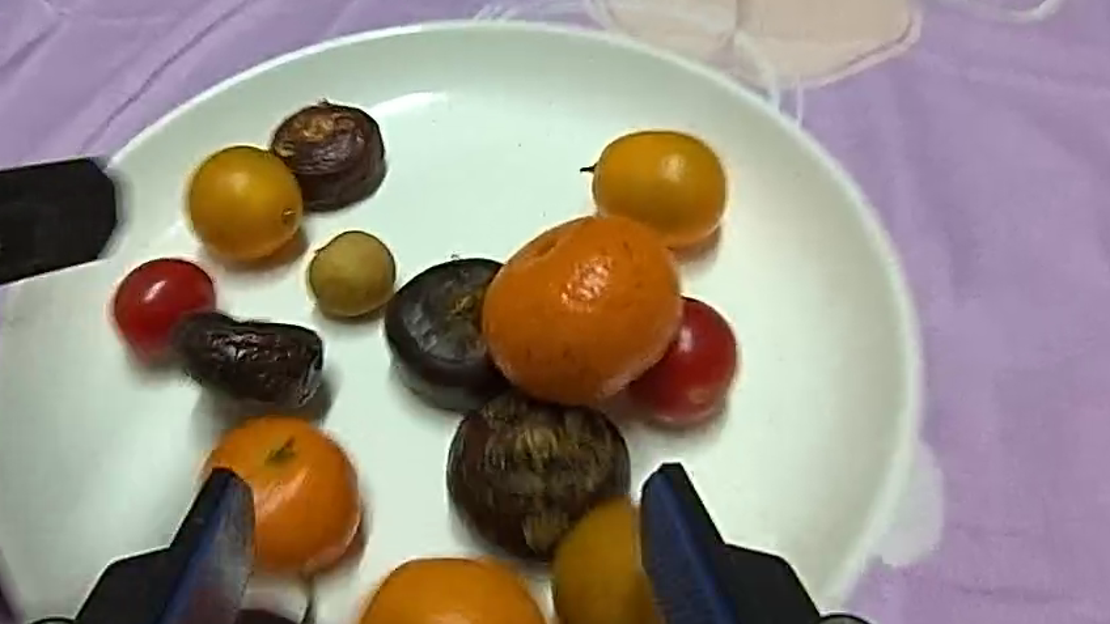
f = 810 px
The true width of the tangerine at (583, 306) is 4.4 cm.
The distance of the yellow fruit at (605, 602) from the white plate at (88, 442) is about 14.9 cm.
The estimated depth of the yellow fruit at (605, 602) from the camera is 14.1 cm.
